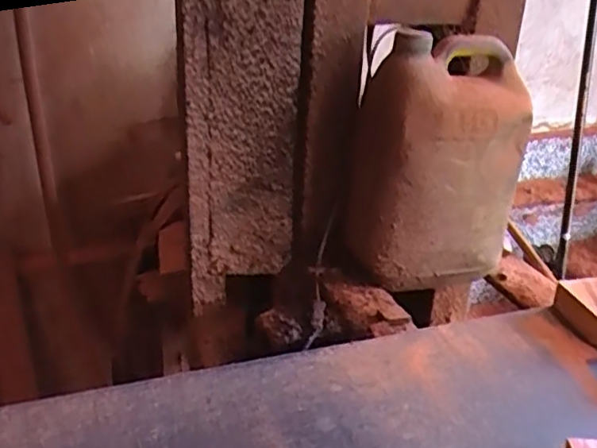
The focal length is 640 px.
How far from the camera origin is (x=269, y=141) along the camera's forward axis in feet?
2.356

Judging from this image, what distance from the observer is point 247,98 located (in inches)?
27.99

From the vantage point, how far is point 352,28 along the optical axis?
2.393ft

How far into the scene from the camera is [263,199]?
743 mm

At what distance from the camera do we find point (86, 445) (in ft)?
1.469

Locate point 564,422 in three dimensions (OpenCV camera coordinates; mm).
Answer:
(209, 156, 502)

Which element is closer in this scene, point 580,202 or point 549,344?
point 549,344

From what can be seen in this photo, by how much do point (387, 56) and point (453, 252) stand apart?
237mm

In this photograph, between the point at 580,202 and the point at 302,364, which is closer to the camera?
the point at 302,364

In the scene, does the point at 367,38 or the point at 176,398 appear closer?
the point at 176,398

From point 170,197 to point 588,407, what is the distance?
2.785 ft

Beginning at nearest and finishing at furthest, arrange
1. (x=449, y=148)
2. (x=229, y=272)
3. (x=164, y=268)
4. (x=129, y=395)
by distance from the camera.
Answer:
(x=129, y=395) < (x=449, y=148) < (x=229, y=272) < (x=164, y=268)

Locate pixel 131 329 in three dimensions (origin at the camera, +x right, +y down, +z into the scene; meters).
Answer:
(-0.368, 0.232, 1.407)

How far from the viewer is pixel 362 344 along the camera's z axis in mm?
577

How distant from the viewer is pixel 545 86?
5.342 feet

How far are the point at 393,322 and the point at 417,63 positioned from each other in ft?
0.908

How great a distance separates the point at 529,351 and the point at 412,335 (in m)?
0.105

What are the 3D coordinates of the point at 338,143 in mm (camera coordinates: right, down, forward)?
(48, -96, 765)

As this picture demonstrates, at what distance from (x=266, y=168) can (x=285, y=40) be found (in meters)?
0.143

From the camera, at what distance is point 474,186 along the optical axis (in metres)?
0.715

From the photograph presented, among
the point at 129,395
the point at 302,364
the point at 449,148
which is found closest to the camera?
the point at 129,395

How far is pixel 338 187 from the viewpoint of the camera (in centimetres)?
78.6

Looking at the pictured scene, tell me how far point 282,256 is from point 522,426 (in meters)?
0.356
